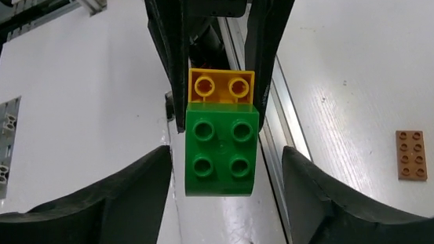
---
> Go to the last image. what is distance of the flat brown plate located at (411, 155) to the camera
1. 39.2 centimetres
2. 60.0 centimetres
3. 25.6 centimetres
1
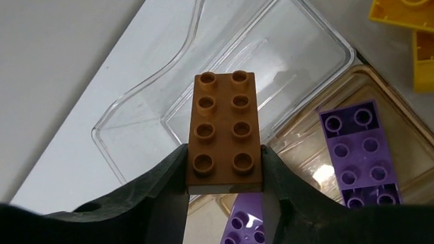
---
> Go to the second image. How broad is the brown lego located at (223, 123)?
3.2 centimetres
